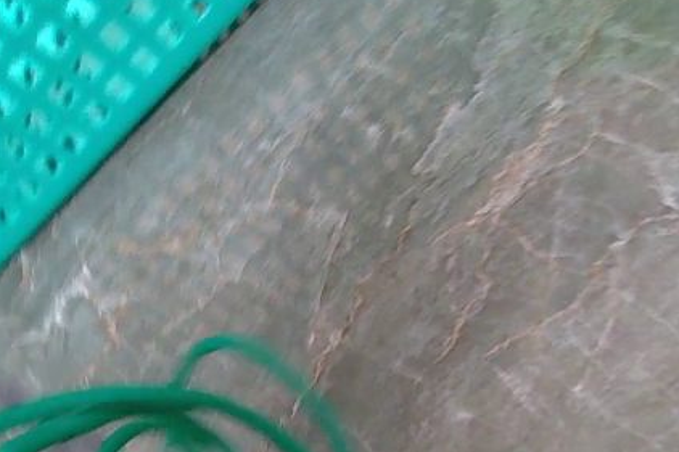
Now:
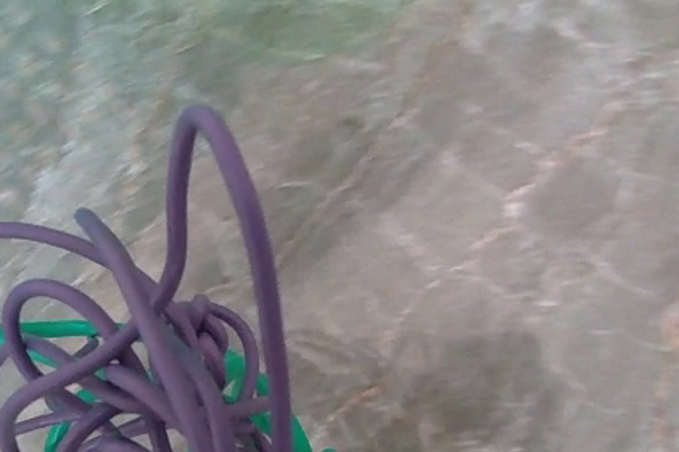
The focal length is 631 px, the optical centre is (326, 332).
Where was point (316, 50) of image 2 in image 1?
out of view
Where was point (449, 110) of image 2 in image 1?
out of view
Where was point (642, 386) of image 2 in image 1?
out of view
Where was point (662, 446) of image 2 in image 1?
out of view
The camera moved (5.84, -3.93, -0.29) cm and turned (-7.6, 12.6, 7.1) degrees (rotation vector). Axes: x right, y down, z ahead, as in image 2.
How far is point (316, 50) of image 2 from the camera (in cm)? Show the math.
In image 1: out of view, so can't triangulate
Estimated depth ≈ 14.3 cm
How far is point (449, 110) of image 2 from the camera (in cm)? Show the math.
In image 1: out of view, so can't triangulate
Estimated depth ≈ 13.4 cm
